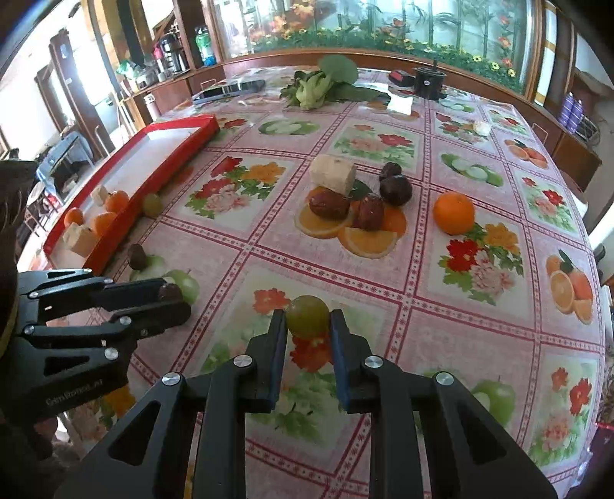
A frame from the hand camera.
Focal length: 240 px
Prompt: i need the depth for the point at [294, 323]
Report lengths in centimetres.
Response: 11.4 centimetres

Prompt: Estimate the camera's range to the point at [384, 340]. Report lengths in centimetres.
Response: 13.2 centimetres

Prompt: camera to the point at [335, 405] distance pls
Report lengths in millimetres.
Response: 113 millimetres

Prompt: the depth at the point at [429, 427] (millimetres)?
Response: 54 millimetres

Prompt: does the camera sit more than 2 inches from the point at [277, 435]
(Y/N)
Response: Y

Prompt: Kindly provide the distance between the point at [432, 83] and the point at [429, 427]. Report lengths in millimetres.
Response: 506 millimetres

